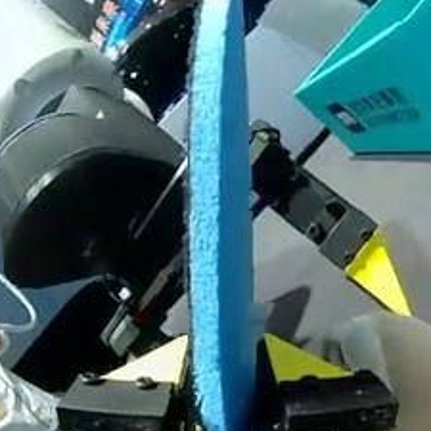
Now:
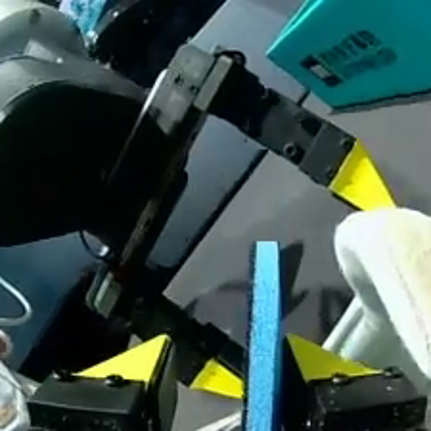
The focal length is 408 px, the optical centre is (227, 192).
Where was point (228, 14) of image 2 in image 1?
[259, 38]
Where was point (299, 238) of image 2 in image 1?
[307, 283]
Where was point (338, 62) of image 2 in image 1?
[364, 112]
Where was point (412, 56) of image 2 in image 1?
out of view
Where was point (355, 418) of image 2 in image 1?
on the gripper
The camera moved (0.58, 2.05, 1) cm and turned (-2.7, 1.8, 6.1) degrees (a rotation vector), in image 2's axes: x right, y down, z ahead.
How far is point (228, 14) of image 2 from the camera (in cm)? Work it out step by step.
Same point in image 1: (259, 38)
Lens distortion: too large to triangulate
Depth by eye ~ 239.7 cm
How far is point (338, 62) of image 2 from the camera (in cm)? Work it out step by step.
Same point in image 1: (364, 112)
Lens distortion: too large to triangulate
Depth by eye ~ 45.2 cm
